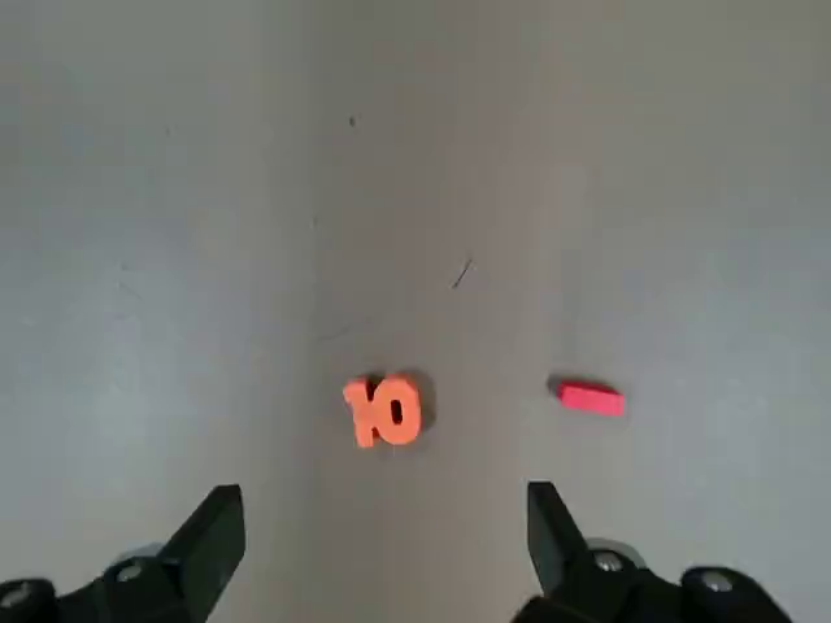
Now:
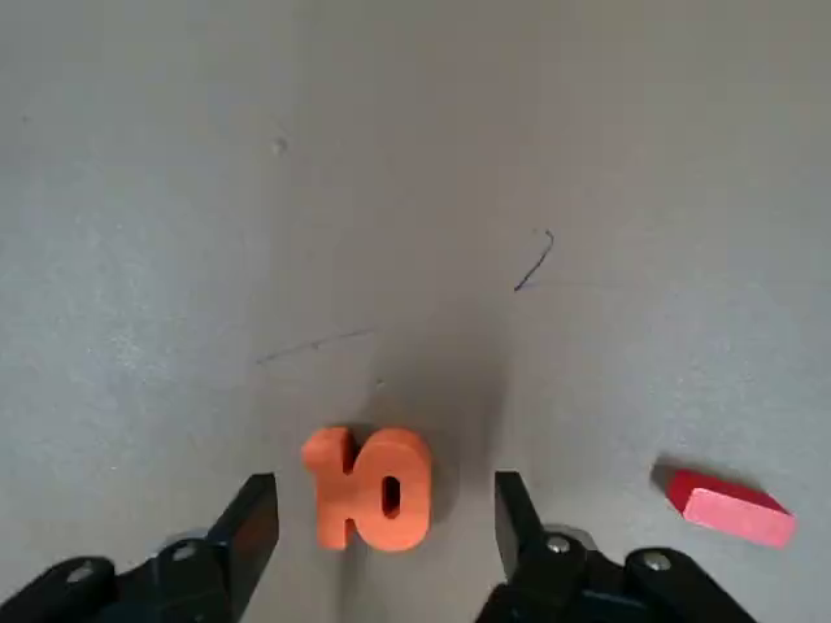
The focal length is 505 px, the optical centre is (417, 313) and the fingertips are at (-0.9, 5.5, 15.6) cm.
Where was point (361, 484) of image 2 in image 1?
[379, 407]
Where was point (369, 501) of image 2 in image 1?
[384, 416]
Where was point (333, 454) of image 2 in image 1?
[360, 392]
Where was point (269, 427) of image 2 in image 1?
[320, 382]
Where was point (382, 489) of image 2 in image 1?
[390, 408]
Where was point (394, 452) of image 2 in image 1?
[395, 386]
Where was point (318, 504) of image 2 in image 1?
[355, 421]
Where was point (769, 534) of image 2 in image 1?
[612, 408]
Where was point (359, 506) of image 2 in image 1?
[378, 419]
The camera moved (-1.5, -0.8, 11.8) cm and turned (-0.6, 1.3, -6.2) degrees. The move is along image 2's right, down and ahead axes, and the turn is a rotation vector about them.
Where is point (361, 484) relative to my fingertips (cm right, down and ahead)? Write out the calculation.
In image 1: (379, 407)
Lens distortion: small
Without the rotation = (379, 407) rotated by (0.6, -1.3, 6.2) degrees = (358, 396)
Disparity in y = 396 - 484 = -88 px
Pixels from centre = 396 - 313 = 83 px
Depth = (focal length × move down - pixels from centre × move ahead) / disparity = (505 × (-0.8) - 83 × 11.8) / (-88) = (-404 - 979.4) / (-88) = -1383.4 / (-88) = 15.7 cm
Right of the camera = (x - centre x) × depth / focal length = (361 - 417) × 15.7 / 505 = -1.7 cm
Down from the camera = (y - centre y) × depth / focal length = (484 - 313) × 15.7 / 505 = 5.3 cm
Offset = (right, down, depth) - fingertips = (-1.7, 5.3, 15.7) - (-0.9, 5.5, 15.6) = (-0.8, -0.2, 0.1) cm
Would the fingertips close on that exact spot? yes
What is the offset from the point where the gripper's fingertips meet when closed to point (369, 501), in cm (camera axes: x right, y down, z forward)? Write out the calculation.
In image 1: (384, 416)
Lens distortion: small
Without the rotation = (384, 416) rotated by (0.6, -1.3, 6.2) degrees = (362, 406)
Disparity in y = 406 - 501 = -95 px
Pixels from centre = 406 - 313 = 93 px
Depth = (focal length × move down - pixels from centre × move ahead) / disparity = (505 × (-0.8) - 93 × 11.8) / (-95) = (-404 - 1097.4) / (-95) = -1501.4 / (-95) = 15.8 cm
Right of the camera = (x - centre x) × depth / focal length = (369 - 417) × 15.8 / 505 = -1.5 cm
Down from the camera = (y - centre y) × depth / focal length = (501 - 313) × 15.8 / 505 = 5.9 cm
Offset = (right, down, depth) - fingertips = (-1.5, 5.9, 15.8) - (-0.9, 5.5, 15.6) = (-0.6, 0.4, 0.2) cm
Would the fingertips close on that exact spot? yes
